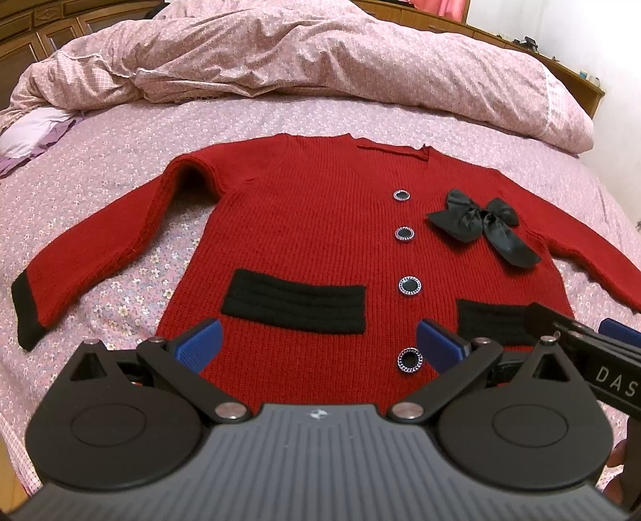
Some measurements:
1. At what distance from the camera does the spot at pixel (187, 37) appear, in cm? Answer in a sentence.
In camera coordinates, the spot at pixel (187, 37) has a depth of 51.3 cm.
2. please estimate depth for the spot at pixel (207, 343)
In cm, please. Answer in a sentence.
Seen from the camera, the spot at pixel (207, 343) lies at a depth of 11.6 cm.
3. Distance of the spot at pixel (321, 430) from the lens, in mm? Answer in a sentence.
In camera coordinates, the spot at pixel (321, 430) has a depth of 54 mm.
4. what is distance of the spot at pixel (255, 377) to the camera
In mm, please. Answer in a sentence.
The z-distance from the camera to the spot at pixel (255, 377) is 214 mm.
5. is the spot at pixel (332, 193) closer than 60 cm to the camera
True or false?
True
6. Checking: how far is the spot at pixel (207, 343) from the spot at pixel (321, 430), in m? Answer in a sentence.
The distance of the spot at pixel (207, 343) from the spot at pixel (321, 430) is about 0.078 m.
